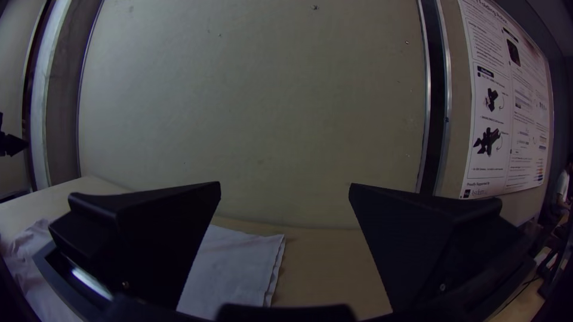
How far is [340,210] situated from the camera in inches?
22.09

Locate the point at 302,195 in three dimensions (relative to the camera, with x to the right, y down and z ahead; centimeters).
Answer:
(5.0, 16.9, 56.8)

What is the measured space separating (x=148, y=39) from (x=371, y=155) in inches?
34.29

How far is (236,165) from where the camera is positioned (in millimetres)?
579

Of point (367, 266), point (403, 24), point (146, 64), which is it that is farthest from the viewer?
point (146, 64)

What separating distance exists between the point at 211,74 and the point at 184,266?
0.590 meters

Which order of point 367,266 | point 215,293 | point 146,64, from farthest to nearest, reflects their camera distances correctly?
point 146,64 > point 367,266 > point 215,293

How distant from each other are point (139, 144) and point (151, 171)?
11.0 centimetres

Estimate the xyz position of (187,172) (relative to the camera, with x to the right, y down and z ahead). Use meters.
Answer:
(-0.310, 0.115, 0.593)

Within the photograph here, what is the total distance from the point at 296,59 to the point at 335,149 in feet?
0.903

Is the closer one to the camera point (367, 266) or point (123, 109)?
point (367, 266)

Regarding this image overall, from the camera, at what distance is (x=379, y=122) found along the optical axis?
541 mm

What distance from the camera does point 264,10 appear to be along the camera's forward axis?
0.549 metres

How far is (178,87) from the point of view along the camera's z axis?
58.3 centimetres

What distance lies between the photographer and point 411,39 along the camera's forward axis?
0.516 metres

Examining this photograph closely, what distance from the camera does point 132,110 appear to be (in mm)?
602

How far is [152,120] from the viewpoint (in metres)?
0.596

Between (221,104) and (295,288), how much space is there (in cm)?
50.6

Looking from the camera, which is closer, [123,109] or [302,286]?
[302,286]

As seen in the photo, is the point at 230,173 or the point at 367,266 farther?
the point at 230,173

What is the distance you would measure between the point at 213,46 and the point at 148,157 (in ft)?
1.451

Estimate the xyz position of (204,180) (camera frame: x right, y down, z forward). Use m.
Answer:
(-0.250, 0.139, 0.589)

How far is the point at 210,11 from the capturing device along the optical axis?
0.562 metres
